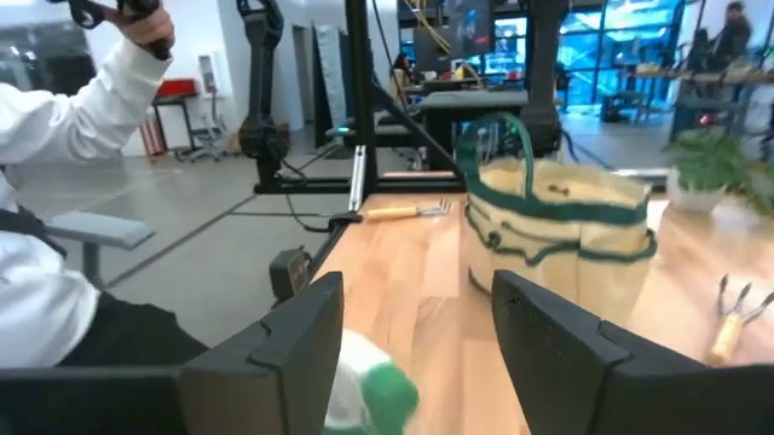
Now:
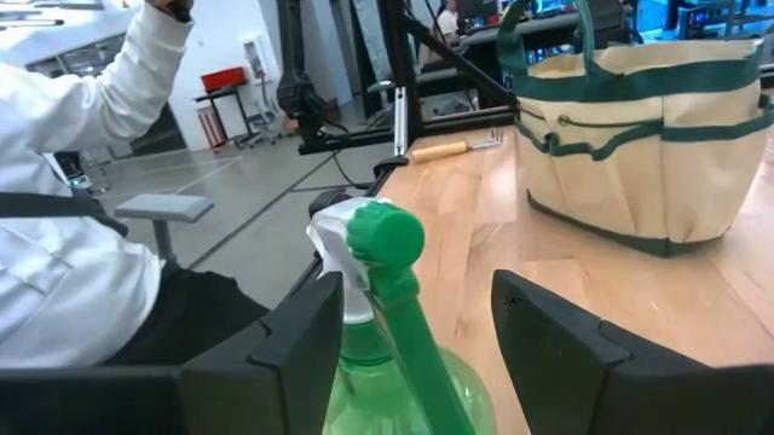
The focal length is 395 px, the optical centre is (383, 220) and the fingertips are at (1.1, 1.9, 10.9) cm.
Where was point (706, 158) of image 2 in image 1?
[608, 275]
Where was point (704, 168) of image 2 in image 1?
[607, 283]
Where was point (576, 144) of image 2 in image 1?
[513, 248]
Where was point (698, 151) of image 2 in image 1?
[603, 269]
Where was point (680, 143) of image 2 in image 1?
[590, 261]
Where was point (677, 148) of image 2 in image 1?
[589, 264]
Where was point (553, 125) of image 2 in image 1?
[496, 226]
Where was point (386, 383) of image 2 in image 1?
out of view
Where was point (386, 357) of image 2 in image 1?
out of view
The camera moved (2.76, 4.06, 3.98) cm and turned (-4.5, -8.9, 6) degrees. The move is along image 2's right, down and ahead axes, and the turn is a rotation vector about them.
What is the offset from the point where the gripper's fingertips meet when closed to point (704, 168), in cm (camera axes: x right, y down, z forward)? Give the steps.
Match in image 1: (607, 283)
Lens distortion: small
Without the rotation = (607, 283) rotated by (4.5, 8.9, -6) degrees = (699, 227)
Disparity in y = 227 - 168 = 59 px
Pixels from centre = 227 - 220 = 7 px
Depth = (focal length * move down - pixels from centre * move ahead) / disparity = (395 * 4.06 - 7 * 3.98) / 59 = (1603.7 - 27.86) / 59 = 1575.84 / 59 = 26.7 cm
Right of the camera ≈ 22.0 cm
Down from the camera ≈ -3.6 cm
From the fingertips = (right, down, depth) - fingertips = (22.0, -3.6, 26.7) - (1.1, 1.9, 10.9) = (20.9, -5.5, 15.8) cm
Would closing now pinch that exact spot? no
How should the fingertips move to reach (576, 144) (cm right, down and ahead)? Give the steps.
Match in image 1: (513, 248)
Lens distortion: small
Without the rotation = (513, 248) rotated by (4.5, 8.9, -6) degrees = (586, 200)
Disparity in y = 200 - 144 = 56 px
Pixels from centre = 200 - 220 = -20 px
Depth = (focal length * move down - pixels from centre * move ahead) / disparity = (395 * 4.06 - (-20) * 3.98) / 56 = (1603.7 - (-79.6)) / 56 = 1683.3 / 56 = 30.1 cm
Right of the camera = (x - centre x) * depth / focal length = (576 - 383) * 30.1 / 395 = 14.7 cm
Down from the camera = (y - centre y) * depth / focal length = (144 - 220) * 30.1 / 395 = -5.8 cm
From the fingertips = (right, down, depth) - fingertips = (14.7, -5.8, 30.1) - (1.1, 1.9, 10.9) = (13.6, -7.7, 19.2) cm
Would closing now pinch that exact spot? no
